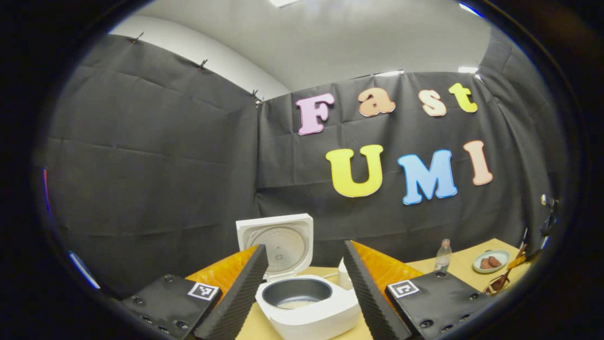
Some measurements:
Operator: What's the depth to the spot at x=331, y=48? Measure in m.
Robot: 2.04
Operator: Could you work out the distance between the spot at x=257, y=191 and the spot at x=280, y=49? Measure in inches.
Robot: 100
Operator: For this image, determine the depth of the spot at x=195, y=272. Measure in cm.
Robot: 65
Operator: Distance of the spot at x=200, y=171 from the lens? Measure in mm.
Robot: 866
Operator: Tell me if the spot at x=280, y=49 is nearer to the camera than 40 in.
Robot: No
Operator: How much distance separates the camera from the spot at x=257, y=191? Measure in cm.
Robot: 126
